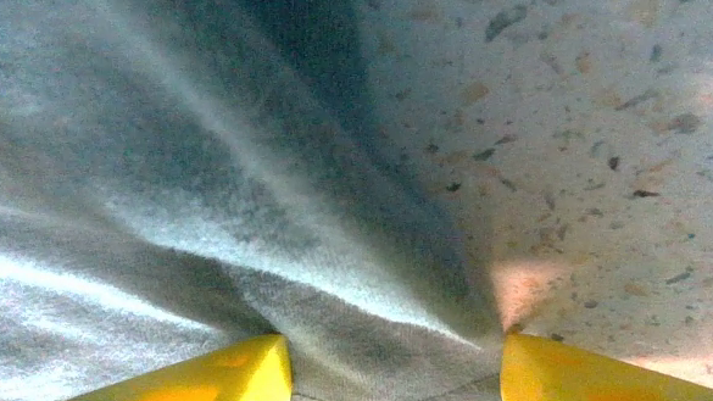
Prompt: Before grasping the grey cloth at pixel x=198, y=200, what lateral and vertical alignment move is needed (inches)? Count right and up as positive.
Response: [-1.2, 1.5]

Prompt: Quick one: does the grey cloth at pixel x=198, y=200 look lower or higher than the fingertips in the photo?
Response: higher

